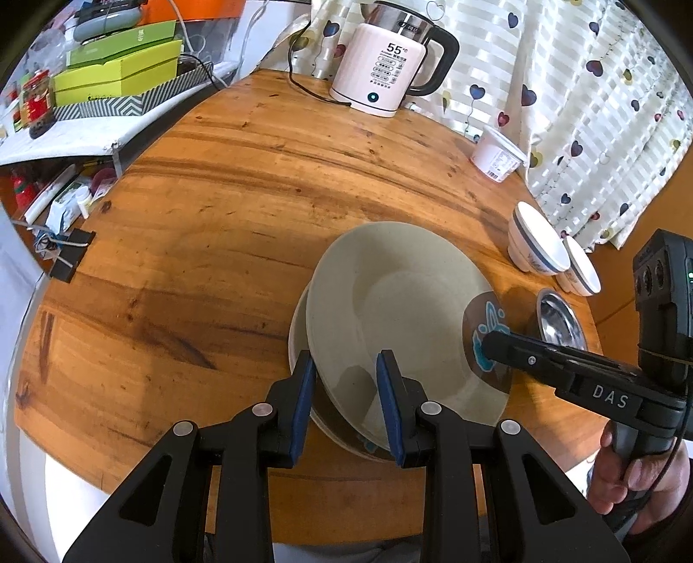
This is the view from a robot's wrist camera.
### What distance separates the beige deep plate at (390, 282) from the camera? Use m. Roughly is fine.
Around 0.16 m.

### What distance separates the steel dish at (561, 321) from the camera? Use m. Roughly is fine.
Around 0.25 m.

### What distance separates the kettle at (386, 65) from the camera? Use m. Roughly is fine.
Around 0.34 m.

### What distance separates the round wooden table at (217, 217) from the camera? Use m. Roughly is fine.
Around 0.20 m.

